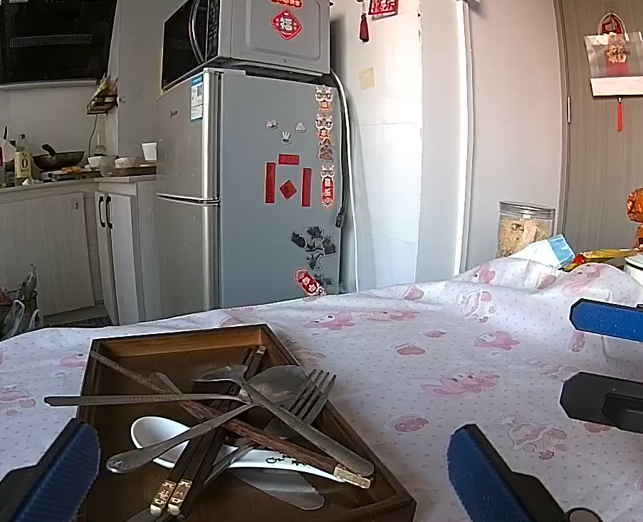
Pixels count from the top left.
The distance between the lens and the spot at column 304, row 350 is 43.9 cm.
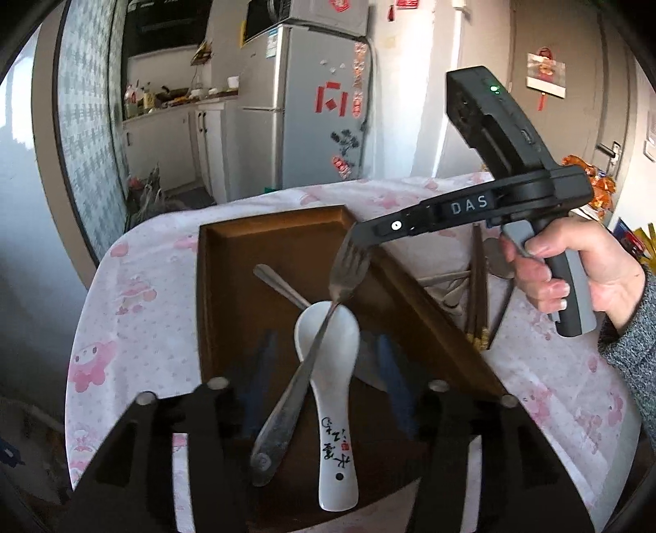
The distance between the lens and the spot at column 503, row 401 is 6.1 cm.
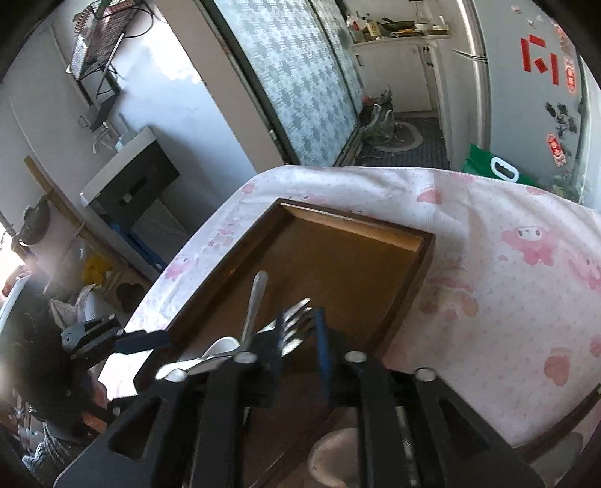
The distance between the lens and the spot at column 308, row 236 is 23.0 cm.
